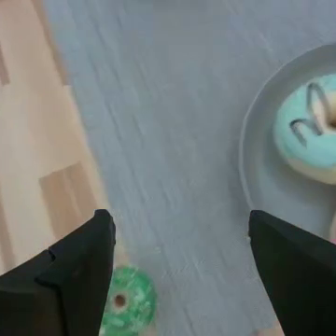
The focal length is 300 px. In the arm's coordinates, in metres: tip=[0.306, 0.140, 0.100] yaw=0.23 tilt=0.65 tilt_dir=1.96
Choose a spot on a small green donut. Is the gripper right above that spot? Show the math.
Small green donut: at (126, 300)
Going straight down, the gripper lands at: (186, 238)
Gap right in the image ~ -0.039 m
Gap up in the image ~ -0.040 m
Image right, in the arm's axes = (cos(yaw), sin(yaw)) = (cos(0.23), sin(0.23)) = (0.974, 0.228)
Image up, in the arm's axes = (-sin(yaw), cos(yaw)) = (-0.228, 0.974)
Move = gap right * image right + gap up * image up = -0.039 * (0.974, 0.228) + (-0.040) * (-0.228, 0.974) = (-0.029, -0.048) m
New position = tip + move = (0.306, 0.140) + (-0.029, -0.048) = (0.277, 0.092) m
Distance to move = sqrt((-0.029)**2 + (-0.048)**2) = 0.056 m
Lined up (within 0.02 m)? 0.056 >= 0.02, so no
